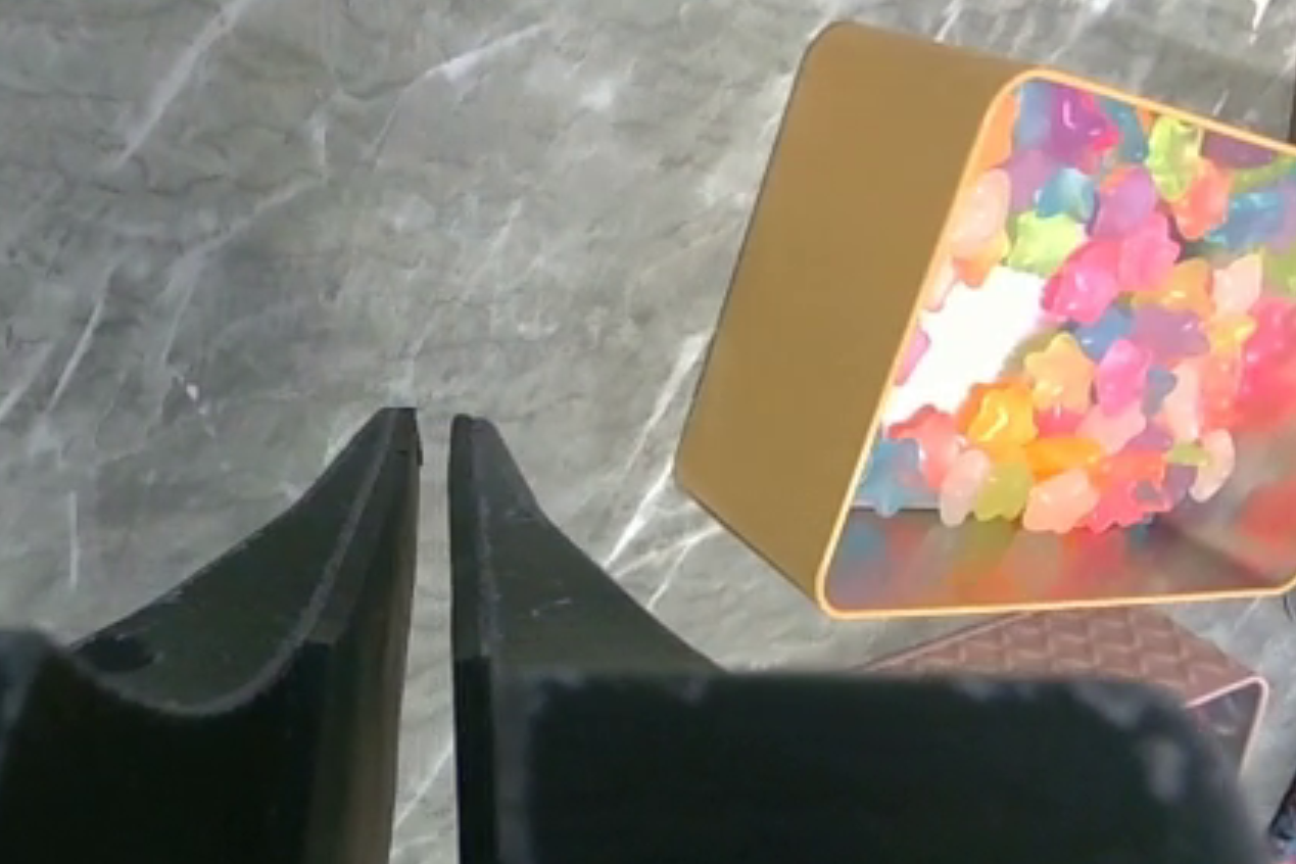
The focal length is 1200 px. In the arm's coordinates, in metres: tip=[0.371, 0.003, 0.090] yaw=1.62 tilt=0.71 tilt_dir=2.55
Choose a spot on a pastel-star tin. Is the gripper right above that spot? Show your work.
Pastel-star tin: at (856, 292)
Where the gripper would land: (257, 269)
Gap right in the image ≈ 0.110 m
Gap up in the image ≈ -0.009 m
Image right, in the arm's axes = (cos(yaw), sin(yaw)) = (cos(1.62), sin(1.62)) = (-0.049, 0.999)
Image up, in the arm's axes = (-sin(yaw), cos(yaw)) = (-0.999, -0.049)
Move = gap right × image right + gap up × image up = 0.110 × (-0.049, 0.999) + (-0.009) × (-0.999, -0.049) = (0.004, 0.110) m
Target = tip + move = (0.371, 0.003) + (0.004, 0.110) = (0.375, 0.113) m
Length of the move = √(0.004² + 0.110²) = 0.110 m
Lined up (within 0.02 m)? 0.110 ≥ 0.02, so no
